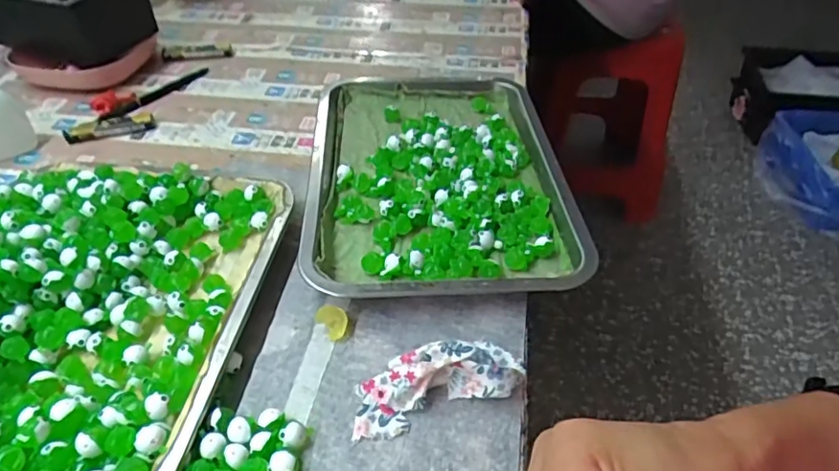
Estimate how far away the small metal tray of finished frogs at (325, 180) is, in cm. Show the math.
Opposite edges: (298, 249), (596, 249)
Real span ≈ 25.5 cm
Span in pixels = 596 - 298 = 298 px
Focal length ≈ 570 px
Distance from the camera = focal length * real span / span in pixels = 570 * 25.5 / 298 = 48.8 cm
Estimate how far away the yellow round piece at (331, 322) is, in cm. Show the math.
Opposite edges: (332, 304), (332, 341)
Real span ≈ 2.5 cm
Span in pixels = 341 - 304 = 37 px
Distance from the camera = focal length * real span / span in pixels = 570 * 2.5 / 37 = 38.5 cm
